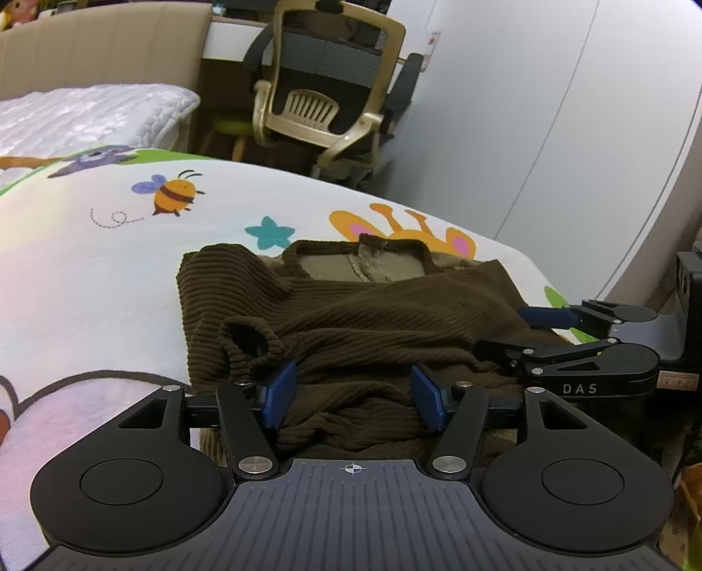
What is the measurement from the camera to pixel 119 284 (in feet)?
0.605

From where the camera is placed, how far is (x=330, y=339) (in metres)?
0.166

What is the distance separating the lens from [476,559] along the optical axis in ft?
0.126

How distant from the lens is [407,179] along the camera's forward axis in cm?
136.0

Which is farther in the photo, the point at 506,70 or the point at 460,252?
the point at 506,70

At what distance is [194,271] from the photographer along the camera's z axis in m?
0.155

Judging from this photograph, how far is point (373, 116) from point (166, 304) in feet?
3.155

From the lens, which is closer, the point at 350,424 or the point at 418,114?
the point at 350,424

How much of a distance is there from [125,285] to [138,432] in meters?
0.162

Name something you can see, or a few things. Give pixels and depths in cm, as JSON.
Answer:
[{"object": "white cartoon-print mat", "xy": [88, 263], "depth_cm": 18.3}, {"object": "beige office chair", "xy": [329, 105], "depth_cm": 97.2}, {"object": "dark brown ribbed sweater", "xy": [373, 307], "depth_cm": 19.3}]

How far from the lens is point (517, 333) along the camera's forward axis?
0.827 ft

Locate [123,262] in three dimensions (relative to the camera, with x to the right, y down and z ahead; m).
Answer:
(-0.167, -0.021, 0.197)

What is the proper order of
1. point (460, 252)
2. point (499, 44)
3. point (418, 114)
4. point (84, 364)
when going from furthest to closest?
point (418, 114) → point (499, 44) → point (460, 252) → point (84, 364)

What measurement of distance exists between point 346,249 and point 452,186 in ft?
3.128

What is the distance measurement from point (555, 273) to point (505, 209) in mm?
257

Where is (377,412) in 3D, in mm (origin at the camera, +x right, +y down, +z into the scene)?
(11, 55, 143)

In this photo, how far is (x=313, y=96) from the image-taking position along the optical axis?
0.974m

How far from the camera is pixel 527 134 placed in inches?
30.89
